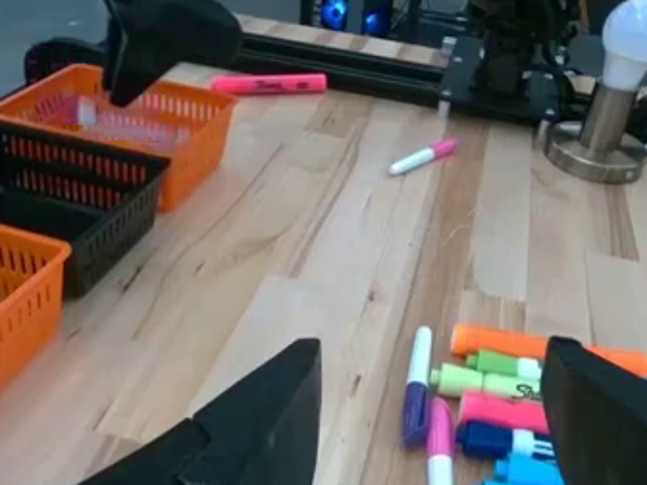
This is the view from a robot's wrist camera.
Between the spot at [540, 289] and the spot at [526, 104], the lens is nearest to the spot at [540, 289].
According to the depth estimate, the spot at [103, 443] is 317 mm from the camera.
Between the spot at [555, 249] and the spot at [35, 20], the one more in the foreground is the spot at [555, 249].
